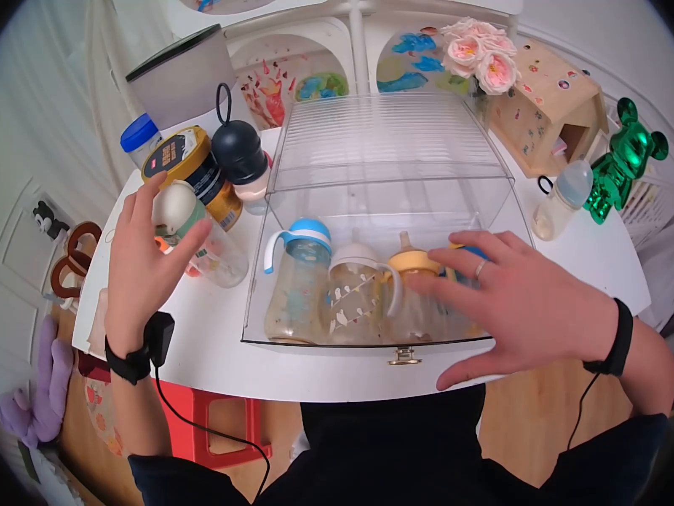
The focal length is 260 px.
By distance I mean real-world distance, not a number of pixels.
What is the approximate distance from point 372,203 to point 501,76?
1.114ft

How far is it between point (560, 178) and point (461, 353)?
299 millimetres

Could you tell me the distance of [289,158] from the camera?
49.9 cm

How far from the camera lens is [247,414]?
748 millimetres

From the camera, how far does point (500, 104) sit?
1.442 ft

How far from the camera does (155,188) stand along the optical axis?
0.222 m

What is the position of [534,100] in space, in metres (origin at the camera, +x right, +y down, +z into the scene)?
(0.367, -0.277, 0.308)

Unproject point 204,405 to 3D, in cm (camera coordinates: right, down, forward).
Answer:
(-36.8, 43.0, 56.3)

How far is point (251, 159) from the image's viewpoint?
1.190ft

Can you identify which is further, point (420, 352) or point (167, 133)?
point (167, 133)

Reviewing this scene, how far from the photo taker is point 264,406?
82.7 cm

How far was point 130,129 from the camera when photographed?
15.52 inches

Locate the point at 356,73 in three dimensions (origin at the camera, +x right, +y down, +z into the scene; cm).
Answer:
(5.4, -49.9, 59.6)

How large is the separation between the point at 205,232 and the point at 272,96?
23.22 inches

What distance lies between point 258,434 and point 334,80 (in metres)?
1.212

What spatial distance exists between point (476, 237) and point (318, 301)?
0.200 m

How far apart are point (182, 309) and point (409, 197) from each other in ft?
1.411

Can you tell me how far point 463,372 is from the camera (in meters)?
0.177

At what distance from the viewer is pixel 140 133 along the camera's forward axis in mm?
378
